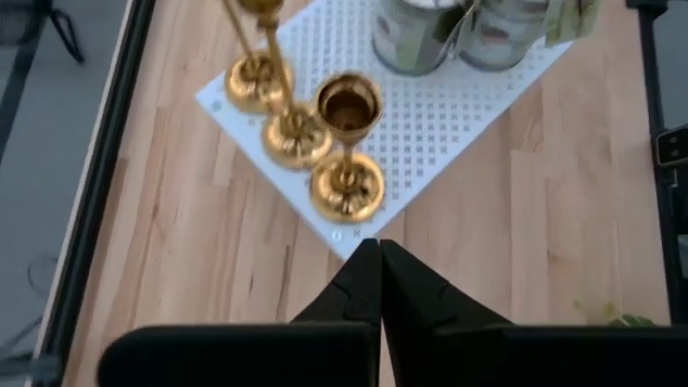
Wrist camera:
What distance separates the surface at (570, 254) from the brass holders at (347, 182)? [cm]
33.4 cm
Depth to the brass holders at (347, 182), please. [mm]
300 mm
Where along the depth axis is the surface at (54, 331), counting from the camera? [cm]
41.0 cm
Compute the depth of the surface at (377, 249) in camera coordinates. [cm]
9.6 cm
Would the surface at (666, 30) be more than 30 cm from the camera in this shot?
yes
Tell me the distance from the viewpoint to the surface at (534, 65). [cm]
34.8 cm
